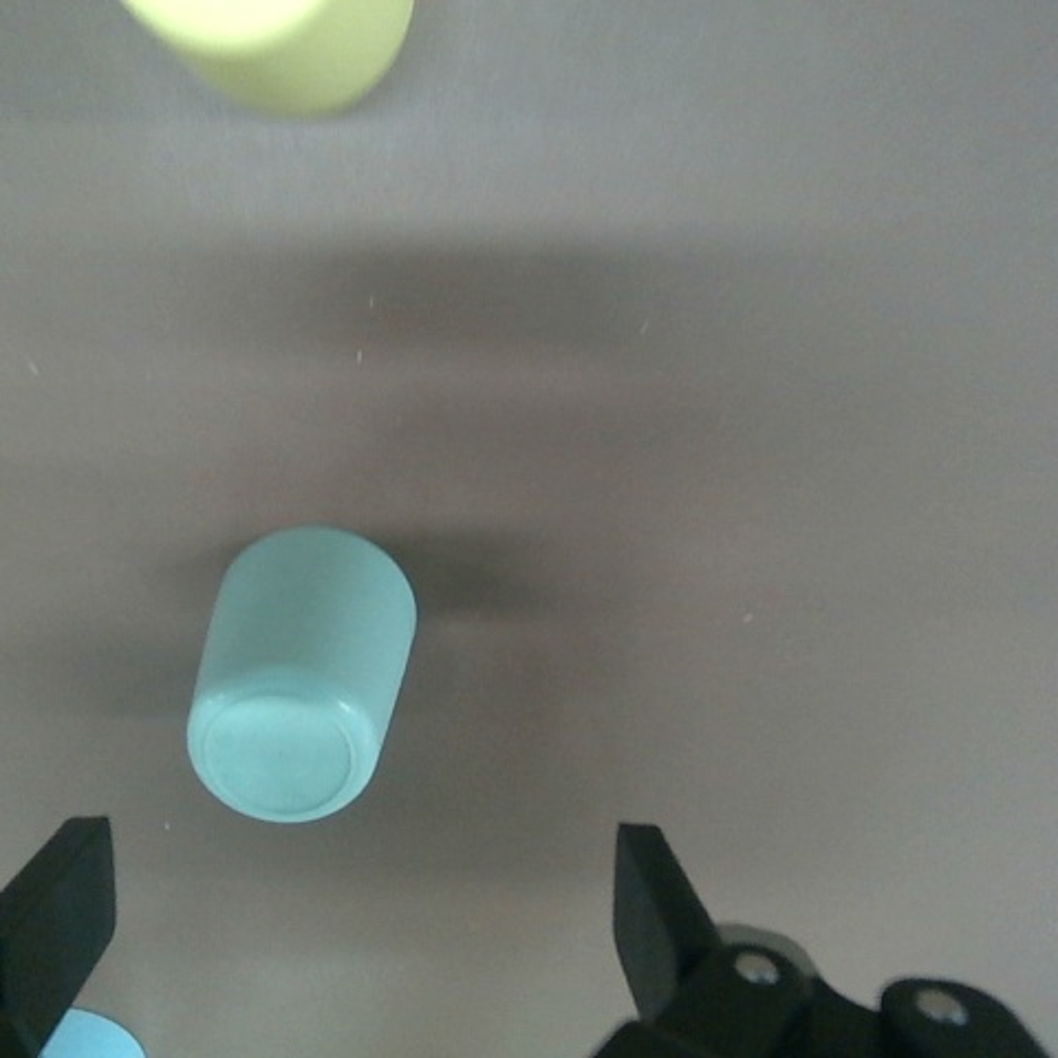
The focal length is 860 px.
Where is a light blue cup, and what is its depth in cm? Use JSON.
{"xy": [314, 616], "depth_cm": 26.5}
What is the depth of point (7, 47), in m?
0.248
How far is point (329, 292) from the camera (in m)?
0.275
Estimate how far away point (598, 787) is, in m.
0.355
